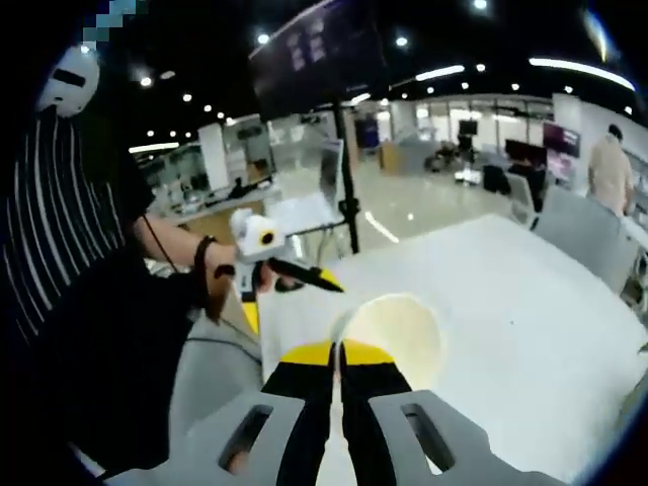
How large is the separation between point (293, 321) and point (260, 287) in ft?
0.66

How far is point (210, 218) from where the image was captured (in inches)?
69.62

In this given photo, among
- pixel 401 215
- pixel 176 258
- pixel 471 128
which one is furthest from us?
pixel 471 128

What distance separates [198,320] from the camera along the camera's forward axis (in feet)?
1.13

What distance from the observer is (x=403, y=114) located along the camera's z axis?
4.63 meters

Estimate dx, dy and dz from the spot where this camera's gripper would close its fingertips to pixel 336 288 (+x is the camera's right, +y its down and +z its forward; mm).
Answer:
(-9, 11, 216)

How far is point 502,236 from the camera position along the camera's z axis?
727 mm

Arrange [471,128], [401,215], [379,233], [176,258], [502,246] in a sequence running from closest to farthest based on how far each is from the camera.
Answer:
[176,258] < [502,246] < [379,233] < [401,215] < [471,128]

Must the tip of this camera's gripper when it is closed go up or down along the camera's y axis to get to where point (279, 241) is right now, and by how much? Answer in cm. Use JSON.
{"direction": "up", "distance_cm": 6.4}

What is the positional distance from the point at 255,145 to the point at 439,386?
20.103ft

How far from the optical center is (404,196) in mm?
3701

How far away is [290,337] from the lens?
474 millimetres

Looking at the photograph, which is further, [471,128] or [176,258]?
[471,128]

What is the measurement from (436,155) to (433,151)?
0.13 metres

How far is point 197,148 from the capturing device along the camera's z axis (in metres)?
4.64

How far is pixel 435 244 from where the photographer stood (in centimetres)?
74.5

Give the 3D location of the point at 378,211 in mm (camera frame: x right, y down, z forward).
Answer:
(680, -565, 3314)

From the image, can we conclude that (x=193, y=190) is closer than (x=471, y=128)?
No

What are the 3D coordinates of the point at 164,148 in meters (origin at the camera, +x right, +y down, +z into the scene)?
(-4.861, -2.816, 4.199)

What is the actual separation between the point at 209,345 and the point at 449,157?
5646 millimetres

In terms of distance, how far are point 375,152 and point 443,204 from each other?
2821 mm

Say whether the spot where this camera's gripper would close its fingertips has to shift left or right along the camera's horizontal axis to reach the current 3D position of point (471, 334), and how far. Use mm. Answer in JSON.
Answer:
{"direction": "right", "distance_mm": 304}

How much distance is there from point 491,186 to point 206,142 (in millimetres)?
6948

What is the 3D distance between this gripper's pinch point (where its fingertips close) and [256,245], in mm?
233

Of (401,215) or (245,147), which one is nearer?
(401,215)

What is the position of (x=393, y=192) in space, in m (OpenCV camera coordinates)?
(1.112, -1.032, 3.912)

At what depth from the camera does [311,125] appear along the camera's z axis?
530.6cm
